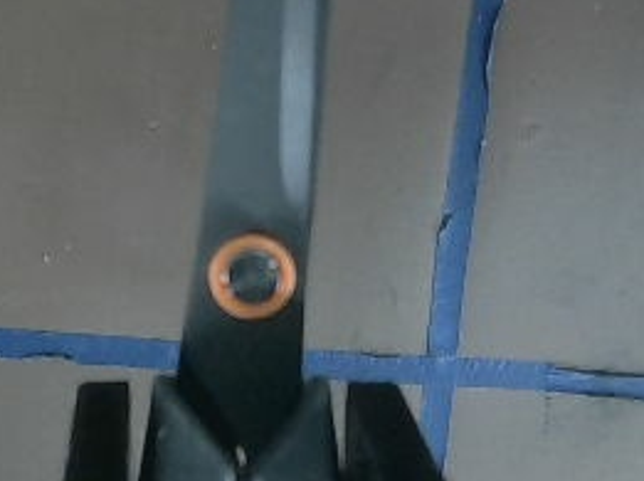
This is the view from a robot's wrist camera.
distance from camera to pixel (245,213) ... 14.0 centimeters
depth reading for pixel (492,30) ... 36.9 centimeters
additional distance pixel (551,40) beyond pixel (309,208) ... 23.3 centimeters
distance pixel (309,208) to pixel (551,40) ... 25.2 centimeters
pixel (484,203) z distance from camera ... 38.3 centimeters
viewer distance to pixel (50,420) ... 37.4 centimeters
